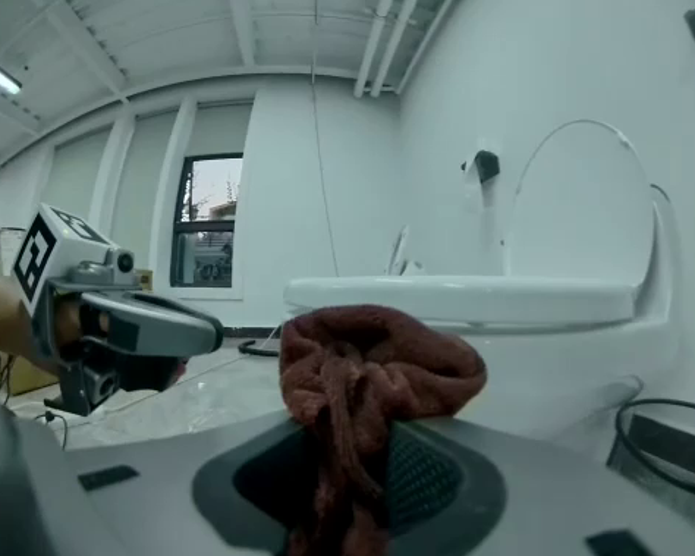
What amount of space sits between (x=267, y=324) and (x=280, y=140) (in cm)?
178.4

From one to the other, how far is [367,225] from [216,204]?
157.2 cm

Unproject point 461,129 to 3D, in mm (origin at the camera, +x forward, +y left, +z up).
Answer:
(1181, -708, 945)

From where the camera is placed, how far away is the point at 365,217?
2.017 meters

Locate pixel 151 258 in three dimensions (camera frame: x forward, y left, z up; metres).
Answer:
(1.738, 1.889, 0.220)

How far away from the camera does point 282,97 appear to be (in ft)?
6.599

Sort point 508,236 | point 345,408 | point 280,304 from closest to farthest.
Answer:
point 345,408
point 508,236
point 280,304

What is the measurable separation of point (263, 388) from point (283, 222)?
1457 mm

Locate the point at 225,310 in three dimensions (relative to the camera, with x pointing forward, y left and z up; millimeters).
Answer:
(1803, 1089, -274)

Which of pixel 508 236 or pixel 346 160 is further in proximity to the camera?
pixel 346 160

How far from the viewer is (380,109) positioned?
2138mm

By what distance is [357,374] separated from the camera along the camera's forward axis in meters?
0.090

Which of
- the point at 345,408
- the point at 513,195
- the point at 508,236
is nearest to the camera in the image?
the point at 345,408

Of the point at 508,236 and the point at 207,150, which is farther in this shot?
the point at 207,150

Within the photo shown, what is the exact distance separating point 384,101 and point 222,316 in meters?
2.804

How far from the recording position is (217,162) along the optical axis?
82.36 inches

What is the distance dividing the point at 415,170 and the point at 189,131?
2520mm

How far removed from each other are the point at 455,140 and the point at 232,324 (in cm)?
223.2

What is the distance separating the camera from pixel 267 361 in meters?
1.219

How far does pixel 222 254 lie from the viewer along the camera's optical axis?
2073 mm

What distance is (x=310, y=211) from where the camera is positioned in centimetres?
196.3

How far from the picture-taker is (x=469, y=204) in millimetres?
961

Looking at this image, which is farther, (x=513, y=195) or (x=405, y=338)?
(x=513, y=195)
